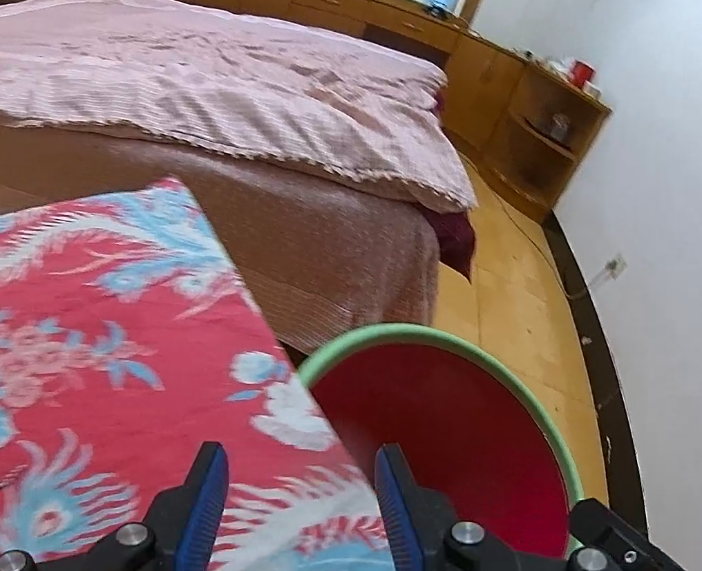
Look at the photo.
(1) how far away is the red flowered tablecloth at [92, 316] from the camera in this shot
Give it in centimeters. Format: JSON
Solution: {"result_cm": 22.2}
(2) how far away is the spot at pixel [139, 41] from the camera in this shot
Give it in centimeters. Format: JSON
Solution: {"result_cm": 106.1}
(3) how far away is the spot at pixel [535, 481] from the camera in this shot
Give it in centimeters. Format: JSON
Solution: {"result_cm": 30.9}
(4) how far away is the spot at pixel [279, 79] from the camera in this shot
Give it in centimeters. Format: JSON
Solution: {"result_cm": 90.9}
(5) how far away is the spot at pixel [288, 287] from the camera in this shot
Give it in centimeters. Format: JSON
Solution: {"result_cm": 71.7}
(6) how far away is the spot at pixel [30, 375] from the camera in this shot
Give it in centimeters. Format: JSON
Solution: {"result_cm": 17.8}
